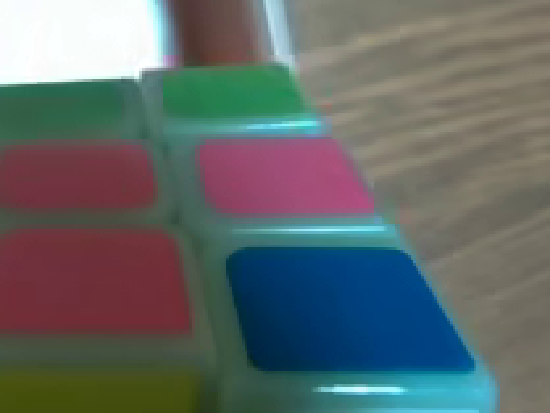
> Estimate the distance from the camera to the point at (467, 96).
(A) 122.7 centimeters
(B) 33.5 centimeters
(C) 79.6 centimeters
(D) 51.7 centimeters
B
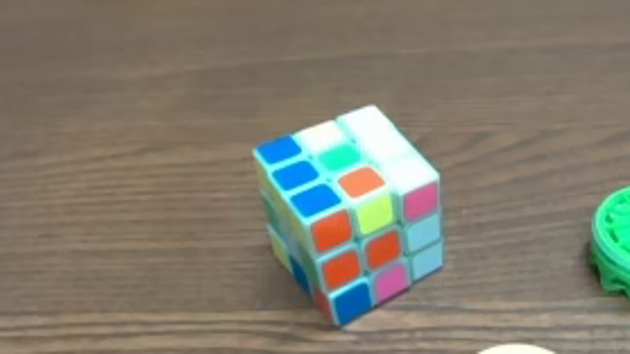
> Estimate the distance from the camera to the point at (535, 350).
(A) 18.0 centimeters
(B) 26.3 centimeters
B
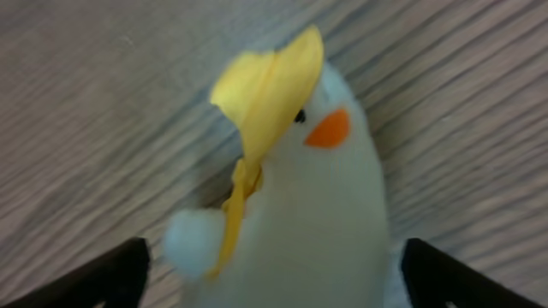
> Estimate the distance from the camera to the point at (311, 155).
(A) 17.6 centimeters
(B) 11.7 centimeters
B
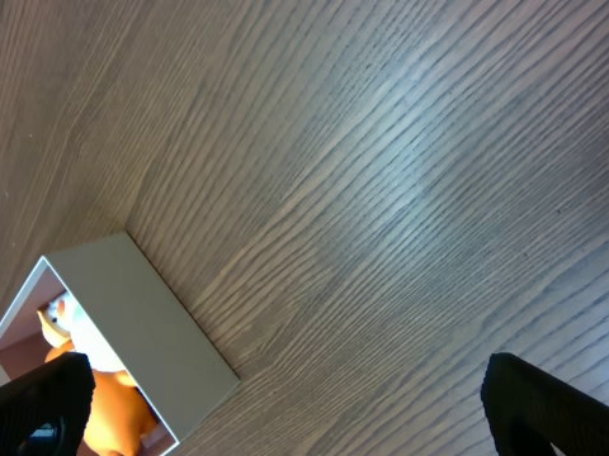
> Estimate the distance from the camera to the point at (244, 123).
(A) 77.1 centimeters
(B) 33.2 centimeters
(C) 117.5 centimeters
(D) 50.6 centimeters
B
